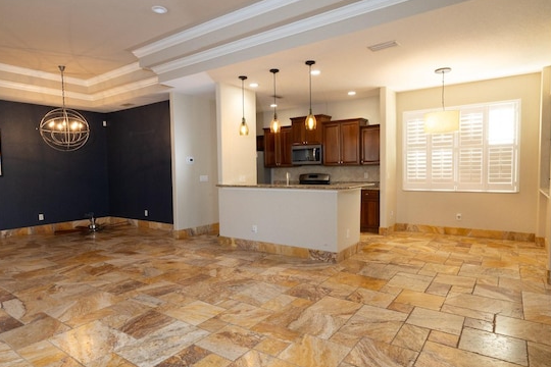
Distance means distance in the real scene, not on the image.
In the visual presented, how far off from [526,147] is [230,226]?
208 inches

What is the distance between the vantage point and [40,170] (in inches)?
295

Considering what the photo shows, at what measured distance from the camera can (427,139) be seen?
22.6 feet

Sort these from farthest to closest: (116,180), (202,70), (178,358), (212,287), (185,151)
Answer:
(116,180) > (185,151) > (202,70) > (212,287) > (178,358)

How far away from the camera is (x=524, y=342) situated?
2.67 metres

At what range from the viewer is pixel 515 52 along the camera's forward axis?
15.6 feet

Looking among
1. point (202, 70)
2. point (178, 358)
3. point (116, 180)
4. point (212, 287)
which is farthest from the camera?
point (116, 180)

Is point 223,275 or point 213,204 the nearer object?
point 223,275

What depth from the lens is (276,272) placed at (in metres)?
4.41

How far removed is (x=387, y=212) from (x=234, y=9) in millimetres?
4607

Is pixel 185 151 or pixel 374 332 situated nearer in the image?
pixel 374 332

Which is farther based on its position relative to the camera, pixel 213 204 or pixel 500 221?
pixel 213 204

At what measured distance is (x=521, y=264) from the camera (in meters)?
4.71

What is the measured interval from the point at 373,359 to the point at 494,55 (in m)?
4.51

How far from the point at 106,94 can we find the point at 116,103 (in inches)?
11.8

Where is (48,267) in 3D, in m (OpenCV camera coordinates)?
(-3.20, 1.19, 4.71)

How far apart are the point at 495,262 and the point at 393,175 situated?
8.73ft

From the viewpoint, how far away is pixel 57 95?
7.26 metres

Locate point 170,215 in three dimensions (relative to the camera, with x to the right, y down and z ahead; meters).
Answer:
(-2.28, 0.70, 7.37)

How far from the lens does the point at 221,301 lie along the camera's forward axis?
346 centimetres

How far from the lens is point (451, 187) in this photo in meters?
6.69

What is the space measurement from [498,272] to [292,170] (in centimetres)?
517

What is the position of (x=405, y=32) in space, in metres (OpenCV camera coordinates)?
(1.46, -1.71, 3.95)
